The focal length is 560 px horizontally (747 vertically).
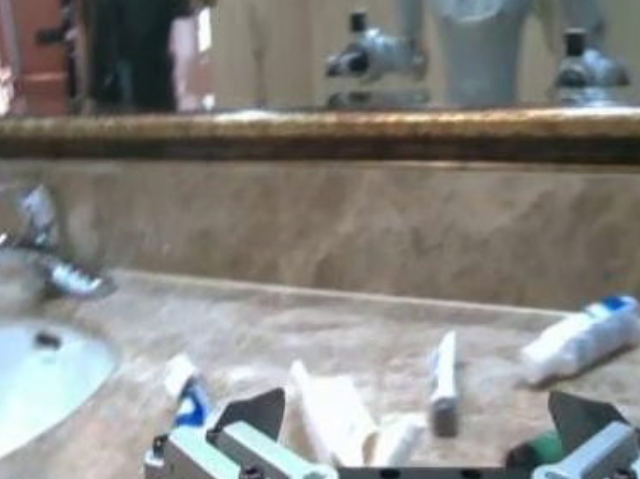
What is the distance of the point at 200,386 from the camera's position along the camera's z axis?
0.51 metres

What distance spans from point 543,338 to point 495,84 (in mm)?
949

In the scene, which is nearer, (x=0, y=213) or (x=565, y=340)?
(x=565, y=340)

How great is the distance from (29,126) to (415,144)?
0.60 meters

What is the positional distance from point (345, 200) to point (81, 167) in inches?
16.85

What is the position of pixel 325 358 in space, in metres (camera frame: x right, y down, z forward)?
(0.007, 0.093, 0.582)

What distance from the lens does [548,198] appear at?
1.940ft

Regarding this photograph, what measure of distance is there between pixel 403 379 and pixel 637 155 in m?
0.30

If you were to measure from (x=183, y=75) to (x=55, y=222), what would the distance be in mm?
1526

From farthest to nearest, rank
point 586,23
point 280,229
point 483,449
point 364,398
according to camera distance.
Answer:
point 586,23, point 280,229, point 364,398, point 483,449

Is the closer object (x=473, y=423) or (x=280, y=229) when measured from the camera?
(x=473, y=423)

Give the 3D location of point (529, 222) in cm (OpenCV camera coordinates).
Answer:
(23.7, -1.5, 60.3)

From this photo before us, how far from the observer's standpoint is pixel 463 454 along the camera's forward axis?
0.43 m

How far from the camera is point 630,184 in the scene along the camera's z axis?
55.4cm

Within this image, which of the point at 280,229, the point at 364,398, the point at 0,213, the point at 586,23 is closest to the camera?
the point at 364,398

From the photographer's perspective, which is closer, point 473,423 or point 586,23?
point 473,423

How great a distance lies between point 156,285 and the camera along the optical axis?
2.656ft

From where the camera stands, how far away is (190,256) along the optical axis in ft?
2.65

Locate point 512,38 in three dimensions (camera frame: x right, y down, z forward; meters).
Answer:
(0.483, -0.379, 1.334)

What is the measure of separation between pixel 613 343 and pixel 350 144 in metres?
0.34

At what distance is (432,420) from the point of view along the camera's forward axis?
0.46 m

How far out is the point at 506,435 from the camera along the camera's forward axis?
43.9 centimetres

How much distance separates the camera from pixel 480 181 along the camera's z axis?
0.62 metres
